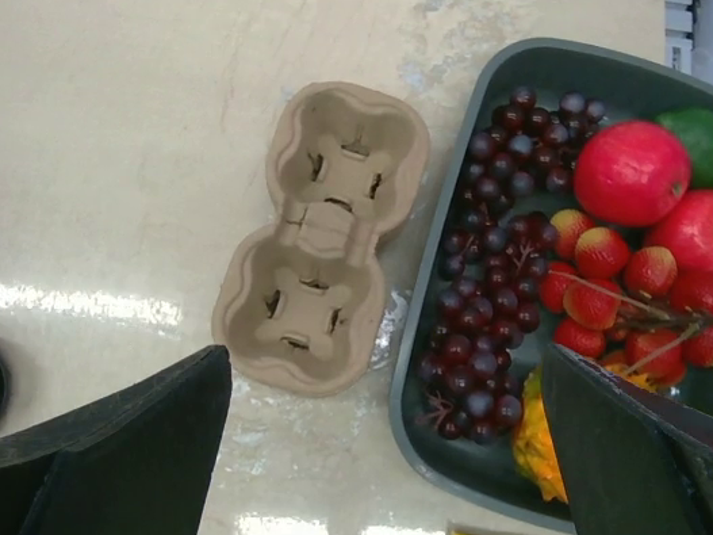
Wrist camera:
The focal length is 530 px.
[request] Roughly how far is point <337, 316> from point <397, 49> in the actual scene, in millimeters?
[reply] about 247 millimeters
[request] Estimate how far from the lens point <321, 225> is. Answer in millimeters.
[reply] about 368 millimeters
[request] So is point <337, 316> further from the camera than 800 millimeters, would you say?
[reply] no
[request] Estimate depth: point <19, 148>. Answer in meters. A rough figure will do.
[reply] about 0.45 meters
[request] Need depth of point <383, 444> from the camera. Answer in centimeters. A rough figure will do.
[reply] about 41 centimeters
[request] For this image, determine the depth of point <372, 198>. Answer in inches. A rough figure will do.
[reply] about 16 inches
